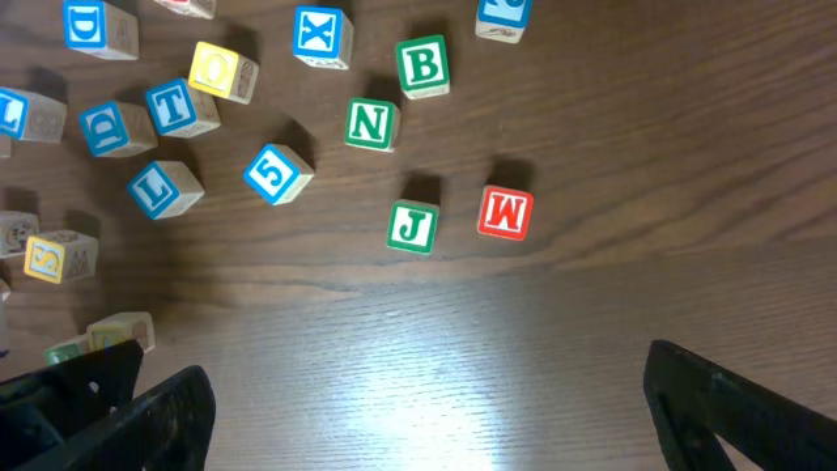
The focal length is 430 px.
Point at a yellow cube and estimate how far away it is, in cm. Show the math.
Location: (225, 72)
Edge pixels: (216, 94), (230, 52)
Apparent size = √((230 - 216)² + (94 - 52)²) = 44 px
Real size ≈ 2.8 cm
Distance from the camera = focal length · real size / apparent size = 430 · 2.8 / 44 = 27.4 cm
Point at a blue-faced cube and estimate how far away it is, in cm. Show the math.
Location: (323, 30)
Edge pixels: (294, 35), (352, 40)
Apparent size = √((352 - 294)² + (40 - 35)²) = 58 px
Real size ≈ 3.6 cm
Distance from the camera = focal length · real size / apparent size = 430 · 3.6 / 58 = 26.7 cm
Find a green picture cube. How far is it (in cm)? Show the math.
Location: (420, 52)
Edge pixels: (400, 71), (447, 63)
Apparent size = √((447 - 400)² + (71 - 63)²) = 48 px
Real size ≈ 3.0 cm
Distance from the camera = focal length · real size / apparent size = 430 · 3.0 / 48 = 26.9 cm
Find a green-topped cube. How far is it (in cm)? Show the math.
Location: (373, 118)
Edge pixels: (347, 120), (398, 128)
Apparent size = √((398 - 347)² + (128 - 120)²) = 52 px
Real size ≈ 3.2 cm
Distance from the camera = focal length · real size / apparent size = 430 · 3.2 / 52 = 26.5 cm
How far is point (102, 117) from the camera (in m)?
0.29
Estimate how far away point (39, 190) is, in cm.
33.3
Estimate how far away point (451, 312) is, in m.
0.31
